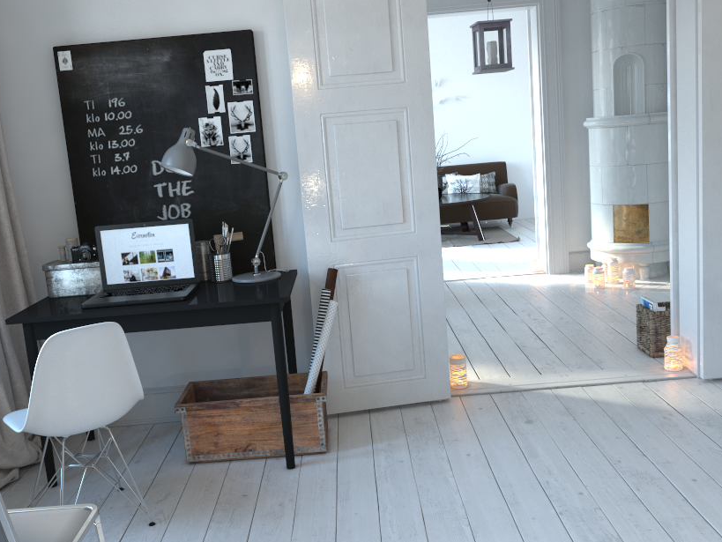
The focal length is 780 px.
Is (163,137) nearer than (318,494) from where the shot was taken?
No

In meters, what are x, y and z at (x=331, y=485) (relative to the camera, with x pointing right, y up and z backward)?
(-0.12, -0.86, -3.16)

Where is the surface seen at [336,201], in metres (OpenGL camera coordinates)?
(-0.12, 0.33, -3.73)

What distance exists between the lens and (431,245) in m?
3.84

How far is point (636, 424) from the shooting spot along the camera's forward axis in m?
3.54

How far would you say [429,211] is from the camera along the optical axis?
3813 mm

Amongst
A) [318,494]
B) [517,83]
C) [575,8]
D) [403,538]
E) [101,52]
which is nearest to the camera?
[403,538]

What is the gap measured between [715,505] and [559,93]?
15.1 ft

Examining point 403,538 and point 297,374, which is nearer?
point 403,538

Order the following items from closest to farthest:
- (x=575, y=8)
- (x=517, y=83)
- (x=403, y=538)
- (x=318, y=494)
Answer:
1. (x=403, y=538)
2. (x=318, y=494)
3. (x=575, y=8)
4. (x=517, y=83)

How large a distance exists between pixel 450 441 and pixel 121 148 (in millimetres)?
2080

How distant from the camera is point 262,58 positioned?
12.3 ft

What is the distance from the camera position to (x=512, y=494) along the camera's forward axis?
2963 millimetres

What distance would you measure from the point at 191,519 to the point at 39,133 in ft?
6.70

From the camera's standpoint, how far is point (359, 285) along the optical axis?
3808mm

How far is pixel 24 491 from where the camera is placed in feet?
10.9

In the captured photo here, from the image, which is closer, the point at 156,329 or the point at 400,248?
the point at 156,329

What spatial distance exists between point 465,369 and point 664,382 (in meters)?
1.00

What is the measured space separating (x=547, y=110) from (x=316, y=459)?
4.39 metres

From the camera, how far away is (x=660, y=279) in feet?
21.1

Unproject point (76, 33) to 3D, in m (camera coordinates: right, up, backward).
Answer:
(-1.37, 1.14, -3.71)

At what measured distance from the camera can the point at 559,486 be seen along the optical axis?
3007 millimetres

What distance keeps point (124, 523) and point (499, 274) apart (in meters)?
4.78
